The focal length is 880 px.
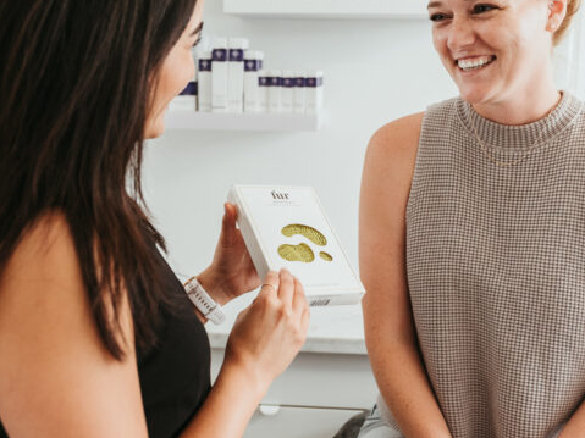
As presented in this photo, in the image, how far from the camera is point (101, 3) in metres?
0.77

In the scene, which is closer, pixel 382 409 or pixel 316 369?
pixel 382 409

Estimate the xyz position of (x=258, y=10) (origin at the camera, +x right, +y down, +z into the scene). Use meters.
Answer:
(-0.09, -0.57, 2.37)

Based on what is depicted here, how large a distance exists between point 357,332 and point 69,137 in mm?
1453

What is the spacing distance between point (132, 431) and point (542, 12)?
1.07m

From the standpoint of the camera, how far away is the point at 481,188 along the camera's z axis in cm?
153

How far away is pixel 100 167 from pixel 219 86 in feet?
5.12

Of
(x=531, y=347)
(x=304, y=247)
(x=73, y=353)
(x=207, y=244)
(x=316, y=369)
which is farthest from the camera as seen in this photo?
(x=207, y=244)

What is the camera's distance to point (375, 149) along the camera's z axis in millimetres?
1646

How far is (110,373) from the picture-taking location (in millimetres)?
767

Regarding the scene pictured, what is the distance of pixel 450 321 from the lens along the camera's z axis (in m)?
1.52

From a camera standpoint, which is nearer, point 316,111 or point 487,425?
point 487,425

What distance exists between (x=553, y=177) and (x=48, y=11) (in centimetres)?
99

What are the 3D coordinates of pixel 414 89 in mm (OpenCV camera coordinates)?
(358, -381, 2568)

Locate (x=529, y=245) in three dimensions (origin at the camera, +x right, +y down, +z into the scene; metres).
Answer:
(0.39, 0.04, 1.48)

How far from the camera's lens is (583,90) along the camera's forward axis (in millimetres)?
2424

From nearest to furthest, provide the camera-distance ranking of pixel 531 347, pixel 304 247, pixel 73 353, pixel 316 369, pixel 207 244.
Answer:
pixel 73 353 → pixel 304 247 → pixel 531 347 → pixel 316 369 → pixel 207 244

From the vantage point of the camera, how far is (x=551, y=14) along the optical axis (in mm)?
1521

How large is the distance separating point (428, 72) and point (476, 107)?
1.00 meters

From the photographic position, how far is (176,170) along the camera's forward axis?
8.76 feet

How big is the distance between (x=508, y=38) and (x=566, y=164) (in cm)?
23

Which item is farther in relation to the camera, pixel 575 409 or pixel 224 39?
pixel 224 39

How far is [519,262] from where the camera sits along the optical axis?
1.47 m
